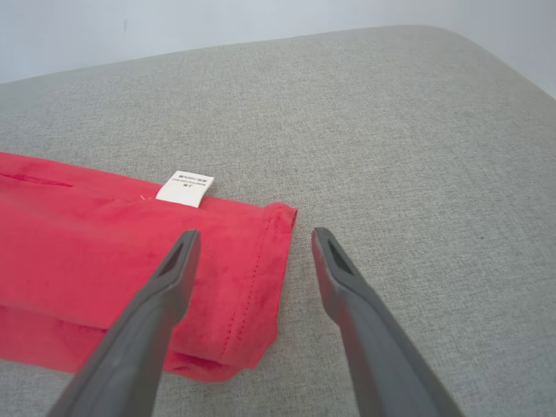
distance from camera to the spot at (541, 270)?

16.2 centimetres

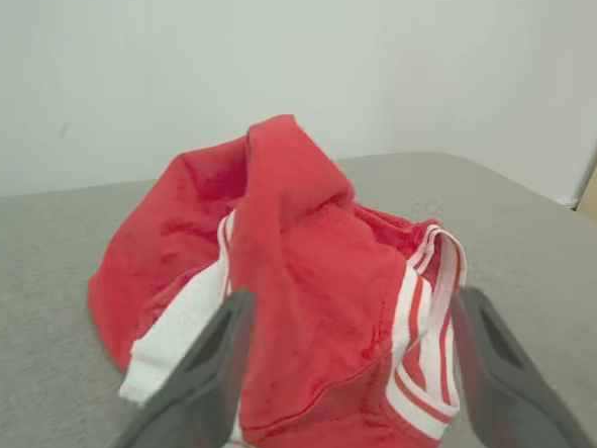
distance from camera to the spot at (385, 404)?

19.0 centimetres

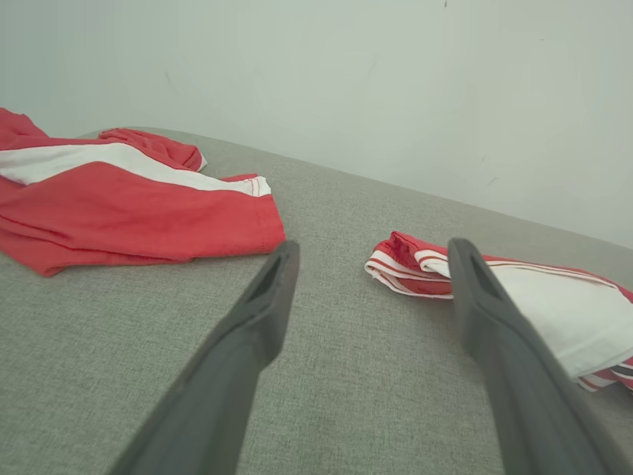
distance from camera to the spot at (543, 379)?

5.9 centimetres

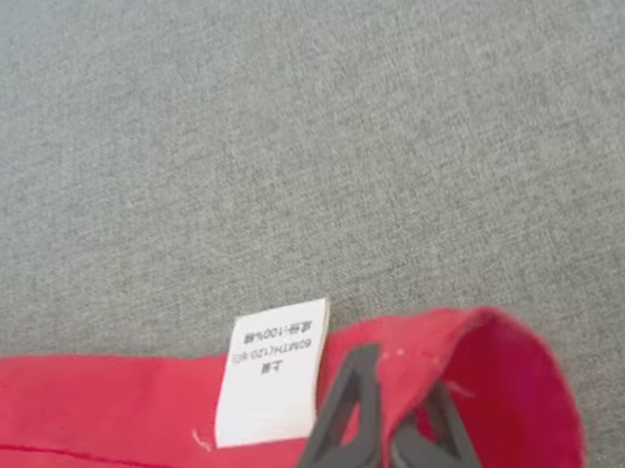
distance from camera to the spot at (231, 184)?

20.2 centimetres

